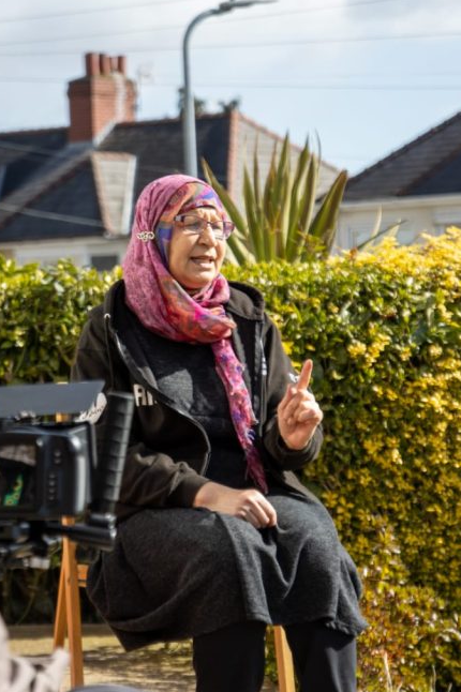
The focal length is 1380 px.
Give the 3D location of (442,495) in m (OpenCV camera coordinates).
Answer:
(0.91, 0.64, 5.92)

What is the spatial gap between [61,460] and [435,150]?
29.4m

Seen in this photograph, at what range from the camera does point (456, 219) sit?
28.6 meters

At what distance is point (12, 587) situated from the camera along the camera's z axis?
6.60 meters

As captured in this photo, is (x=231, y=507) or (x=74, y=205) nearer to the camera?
(x=231, y=507)

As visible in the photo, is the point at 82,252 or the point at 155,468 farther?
the point at 82,252

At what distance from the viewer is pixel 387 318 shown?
587 centimetres

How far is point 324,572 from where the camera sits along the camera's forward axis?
377 cm

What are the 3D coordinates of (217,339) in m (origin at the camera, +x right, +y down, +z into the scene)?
(-0.04, -0.02, 4.21)

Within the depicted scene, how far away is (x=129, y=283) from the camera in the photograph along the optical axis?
428 centimetres

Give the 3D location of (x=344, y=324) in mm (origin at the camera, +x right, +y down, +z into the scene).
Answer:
(476, -91, 5770)

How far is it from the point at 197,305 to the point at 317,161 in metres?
3.64

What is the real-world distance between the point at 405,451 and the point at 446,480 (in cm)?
22

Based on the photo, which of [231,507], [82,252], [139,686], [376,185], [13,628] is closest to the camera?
[231,507]

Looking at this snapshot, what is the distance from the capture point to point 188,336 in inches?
165

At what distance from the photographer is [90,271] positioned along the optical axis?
239 inches

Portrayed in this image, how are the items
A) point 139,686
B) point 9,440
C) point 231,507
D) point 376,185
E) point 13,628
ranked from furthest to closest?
point 376,185
point 13,628
point 139,686
point 231,507
point 9,440

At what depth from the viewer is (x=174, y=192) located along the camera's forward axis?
4273 millimetres

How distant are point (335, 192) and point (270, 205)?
35cm

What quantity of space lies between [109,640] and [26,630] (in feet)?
1.33

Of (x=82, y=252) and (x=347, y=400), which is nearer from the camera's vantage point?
(x=347, y=400)

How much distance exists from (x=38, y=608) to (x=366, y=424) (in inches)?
77.4

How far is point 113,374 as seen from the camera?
13.2ft
